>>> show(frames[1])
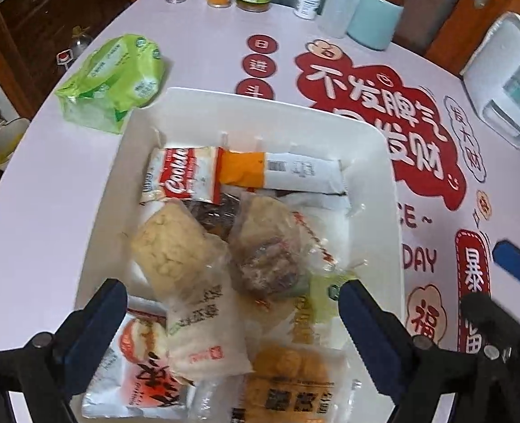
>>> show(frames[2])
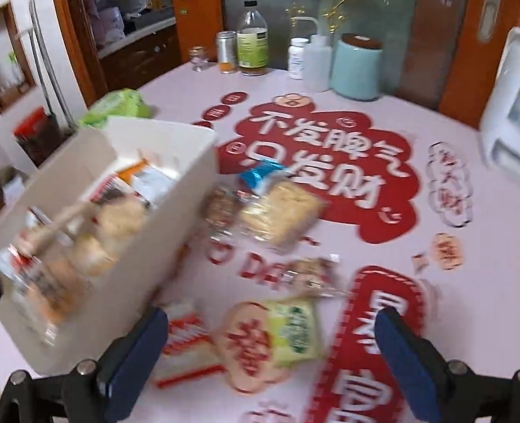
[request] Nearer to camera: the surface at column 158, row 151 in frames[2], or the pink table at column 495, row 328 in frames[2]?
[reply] the pink table at column 495, row 328 in frames[2]
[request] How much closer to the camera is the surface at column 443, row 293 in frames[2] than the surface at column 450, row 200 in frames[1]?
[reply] 10.8 cm
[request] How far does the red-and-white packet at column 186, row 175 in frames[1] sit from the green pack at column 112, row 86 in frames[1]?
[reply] 15.9 cm
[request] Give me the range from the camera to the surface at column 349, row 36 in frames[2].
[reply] 47.5 cm
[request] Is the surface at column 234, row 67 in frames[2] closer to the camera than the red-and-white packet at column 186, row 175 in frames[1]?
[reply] no
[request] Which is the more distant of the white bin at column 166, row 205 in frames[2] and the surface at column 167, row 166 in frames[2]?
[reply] the surface at column 167, row 166 in frames[2]
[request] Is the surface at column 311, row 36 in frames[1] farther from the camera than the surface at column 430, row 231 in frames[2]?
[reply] yes
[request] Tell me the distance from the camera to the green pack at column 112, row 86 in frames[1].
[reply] 28.1 cm
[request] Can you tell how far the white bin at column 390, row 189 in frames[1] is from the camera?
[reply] 23.6 cm
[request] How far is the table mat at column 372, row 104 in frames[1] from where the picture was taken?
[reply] 41.0 cm
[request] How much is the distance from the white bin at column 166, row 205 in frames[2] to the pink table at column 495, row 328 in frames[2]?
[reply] 40.4 cm
